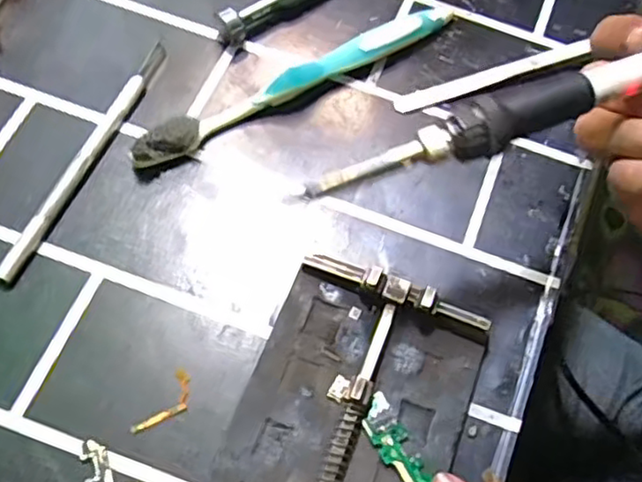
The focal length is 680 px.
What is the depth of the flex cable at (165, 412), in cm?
27.7
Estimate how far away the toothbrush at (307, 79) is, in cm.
34.3
